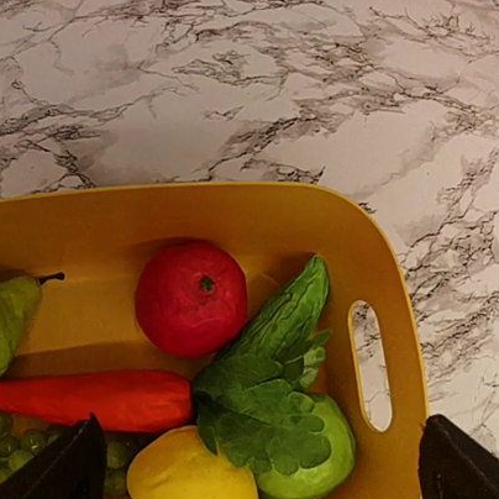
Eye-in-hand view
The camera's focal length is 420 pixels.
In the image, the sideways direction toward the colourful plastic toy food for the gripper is left.
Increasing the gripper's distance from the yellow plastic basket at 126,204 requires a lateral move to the right.
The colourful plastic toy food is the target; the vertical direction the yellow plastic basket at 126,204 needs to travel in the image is down.
